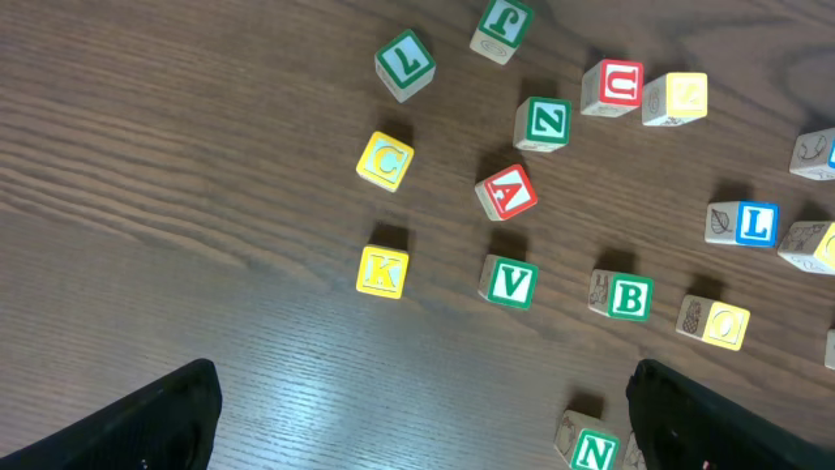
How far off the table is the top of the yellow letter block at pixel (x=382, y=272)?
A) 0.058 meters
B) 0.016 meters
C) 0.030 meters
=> C
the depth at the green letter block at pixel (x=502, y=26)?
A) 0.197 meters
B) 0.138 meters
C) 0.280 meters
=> C
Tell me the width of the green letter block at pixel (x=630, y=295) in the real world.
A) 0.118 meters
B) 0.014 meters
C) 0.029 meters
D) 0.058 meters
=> C
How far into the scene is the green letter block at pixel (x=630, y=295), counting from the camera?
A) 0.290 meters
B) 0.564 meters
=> A
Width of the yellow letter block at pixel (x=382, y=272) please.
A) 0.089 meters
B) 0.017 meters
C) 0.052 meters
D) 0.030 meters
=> D
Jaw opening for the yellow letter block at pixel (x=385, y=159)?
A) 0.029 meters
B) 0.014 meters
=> A
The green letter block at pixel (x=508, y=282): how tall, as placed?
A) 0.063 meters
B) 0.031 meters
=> B
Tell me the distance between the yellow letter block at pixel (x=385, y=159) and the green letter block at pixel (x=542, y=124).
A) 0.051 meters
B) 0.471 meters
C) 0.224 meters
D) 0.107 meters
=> D
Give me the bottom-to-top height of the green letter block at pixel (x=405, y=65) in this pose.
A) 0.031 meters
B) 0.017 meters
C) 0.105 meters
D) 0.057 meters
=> A
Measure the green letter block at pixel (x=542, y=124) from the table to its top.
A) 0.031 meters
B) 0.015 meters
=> A
